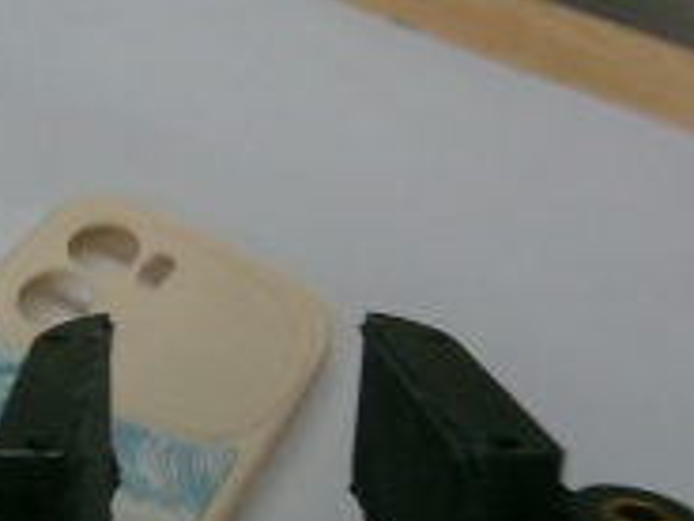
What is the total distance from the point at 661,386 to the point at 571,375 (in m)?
0.023

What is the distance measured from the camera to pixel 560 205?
0.272 metres

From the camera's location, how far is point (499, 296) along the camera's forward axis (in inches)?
9.40

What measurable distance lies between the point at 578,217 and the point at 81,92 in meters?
0.160

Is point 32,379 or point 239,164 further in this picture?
point 239,164

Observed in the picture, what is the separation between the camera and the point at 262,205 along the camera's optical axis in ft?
0.797

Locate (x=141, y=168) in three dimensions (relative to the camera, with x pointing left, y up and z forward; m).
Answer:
(0.062, 0.028, 0.242)

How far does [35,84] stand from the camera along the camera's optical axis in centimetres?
25.7

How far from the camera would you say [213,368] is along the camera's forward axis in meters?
0.189

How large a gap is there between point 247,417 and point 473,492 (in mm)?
112

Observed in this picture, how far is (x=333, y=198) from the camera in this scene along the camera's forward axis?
25.2cm

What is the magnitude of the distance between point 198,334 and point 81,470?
12.4 centimetres

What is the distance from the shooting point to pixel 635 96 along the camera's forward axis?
359 mm

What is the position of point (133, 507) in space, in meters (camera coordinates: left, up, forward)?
(0.043, -0.050, 0.159)

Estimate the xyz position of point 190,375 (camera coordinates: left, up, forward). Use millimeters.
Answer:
(36, -27, 186)

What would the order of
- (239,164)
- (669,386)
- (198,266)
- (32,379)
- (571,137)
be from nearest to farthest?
(32,379) → (198,266) → (669,386) → (239,164) → (571,137)

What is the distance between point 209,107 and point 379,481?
0.193 meters

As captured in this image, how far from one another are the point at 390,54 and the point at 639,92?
11.1 cm

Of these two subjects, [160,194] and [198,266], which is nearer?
[198,266]

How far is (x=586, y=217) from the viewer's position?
271 millimetres

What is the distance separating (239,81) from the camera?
282 millimetres

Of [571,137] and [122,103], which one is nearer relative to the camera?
[122,103]

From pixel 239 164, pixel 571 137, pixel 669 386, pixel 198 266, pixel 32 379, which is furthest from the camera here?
pixel 571 137
